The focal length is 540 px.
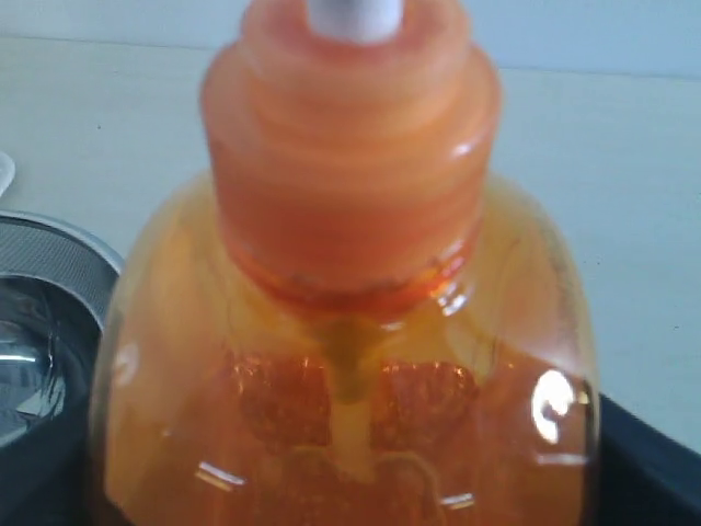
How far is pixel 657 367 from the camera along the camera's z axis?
0.979 feet

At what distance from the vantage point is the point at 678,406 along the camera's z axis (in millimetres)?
283

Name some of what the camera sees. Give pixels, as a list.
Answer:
- bottle (351,330)

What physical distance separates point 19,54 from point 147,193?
0.890 feet

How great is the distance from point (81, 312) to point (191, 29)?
37.9cm

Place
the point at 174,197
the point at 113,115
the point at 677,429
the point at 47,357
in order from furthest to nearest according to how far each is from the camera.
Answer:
the point at 113,115 → the point at 174,197 → the point at 677,429 → the point at 47,357

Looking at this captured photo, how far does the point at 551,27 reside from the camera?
483 millimetres

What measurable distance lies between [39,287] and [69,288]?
15 mm

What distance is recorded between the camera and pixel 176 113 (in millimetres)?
476

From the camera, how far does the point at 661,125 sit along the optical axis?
1.490 ft

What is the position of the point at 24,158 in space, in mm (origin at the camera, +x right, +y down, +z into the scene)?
(-257, -65, 432)

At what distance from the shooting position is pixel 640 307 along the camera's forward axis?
1.072 ft

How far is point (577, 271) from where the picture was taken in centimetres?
34.4

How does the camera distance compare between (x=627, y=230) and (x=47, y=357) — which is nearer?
(x=47, y=357)

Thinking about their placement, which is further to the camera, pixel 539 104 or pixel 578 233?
pixel 539 104

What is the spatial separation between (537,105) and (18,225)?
1.328 ft

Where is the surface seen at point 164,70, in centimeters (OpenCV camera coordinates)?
(-17.8, -16.4, 52.5)

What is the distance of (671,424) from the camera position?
0.28m
